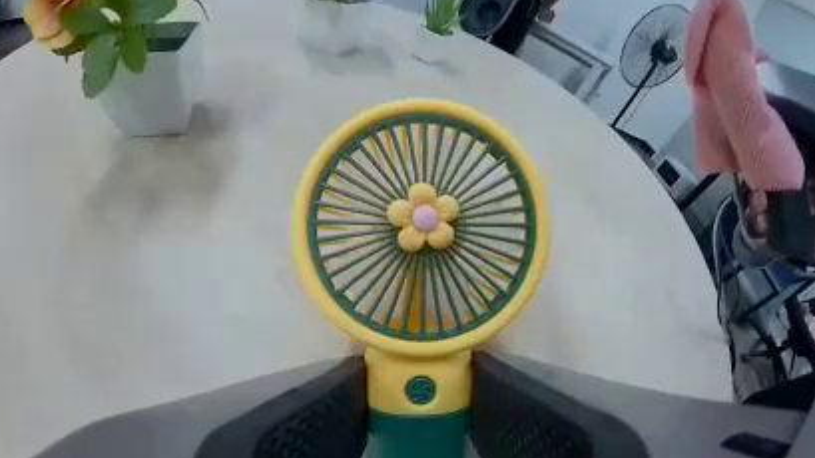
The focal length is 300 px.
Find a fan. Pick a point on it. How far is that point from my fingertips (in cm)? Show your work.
Where the fingertips would meet: pixel (434, 351), depth ≈ 11.0 cm
Fan: pixel (421, 206), depth ≈ 9.6 cm
Ahead = object depth - fingertip depth = 9.6 - 11.0 = -1.4 cm
Right of the fingertips ≈ -0.6 cm
Down from the fingertips ≈ -5.6 cm
Total distance = sqrt(ahead^2 + right^2 + down^2) = sqrt((-1.4)^2 + (-0.6)^2 + (-5.6)^2) = 5.8 cm
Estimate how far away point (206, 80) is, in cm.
24.9
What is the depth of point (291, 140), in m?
0.226
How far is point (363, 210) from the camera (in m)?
0.099
